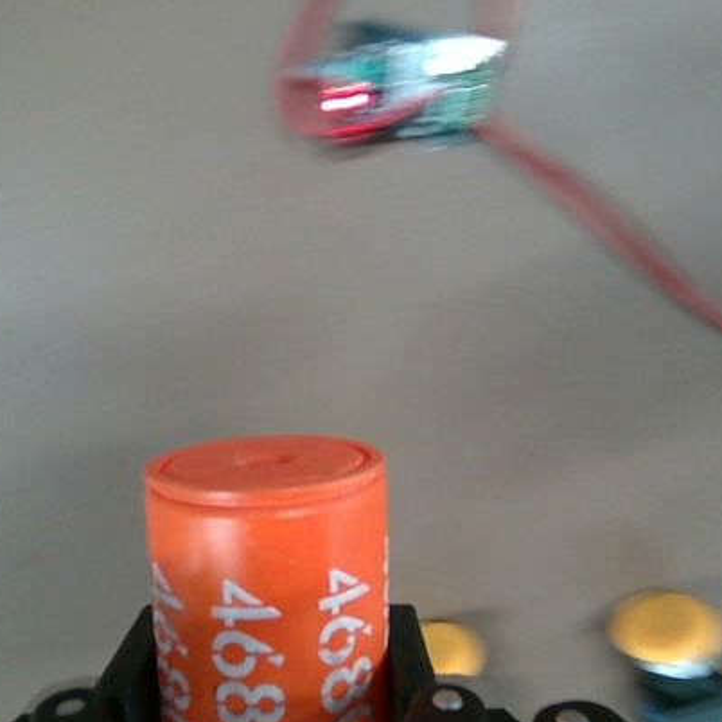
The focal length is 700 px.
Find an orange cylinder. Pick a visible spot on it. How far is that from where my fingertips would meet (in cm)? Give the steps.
Where the fingertips would meet: at (279, 641), depth ≈ 16.4 cm
Orange cylinder: at (264, 606), depth ≈ 11.5 cm
Forward = object depth - fingertip depth = 11.5 - 16.4 = -4.9 cm
Right of the fingertips ≈ 0.1 cm
Down from the fingertips ≈ -2.5 cm
Distance = √(forward² + right² + down²) = √((-4.9)² + 0.1² + (-2.5)²) = 5.5 cm
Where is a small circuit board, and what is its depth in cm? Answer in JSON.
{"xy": [399, 83], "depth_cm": 24.1}
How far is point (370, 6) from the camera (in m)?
0.244
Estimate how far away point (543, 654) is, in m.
0.313
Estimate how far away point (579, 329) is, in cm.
27.4
